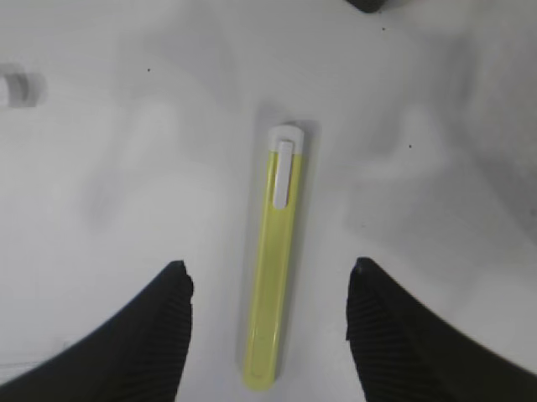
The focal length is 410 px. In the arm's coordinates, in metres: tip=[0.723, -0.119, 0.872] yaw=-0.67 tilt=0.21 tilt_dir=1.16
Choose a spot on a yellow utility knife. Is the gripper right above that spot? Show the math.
Yellow utility knife: pixel (276, 268)
Where the gripper would land: (271, 211)
Gap right in the picture ≈ 0.003 m
Gap up in the picture ≈ -0.026 m
Picture right, in the arm's axes = (cos(yaw), sin(yaw)) = (cos(-0.67), sin(-0.67)) = (0.784, -0.621)
Picture up, in the arm's axes = (-sin(yaw), cos(yaw)) = (0.621, 0.784)
Move = gap right × picture right + gap up × picture up = 0.003 × (0.784, -0.621) + (-0.026) × (0.621, 0.784) = (-0.014, -0.022) m
New position = tip + move = (0.723, -0.119) + (-0.014, -0.022) = (0.709, -0.141) m
Distance to move = √((-0.014)² + (-0.022)²) = 0.026 m
Lined up (within 0.02 m)? 0.026 ≥ 0.02, so no
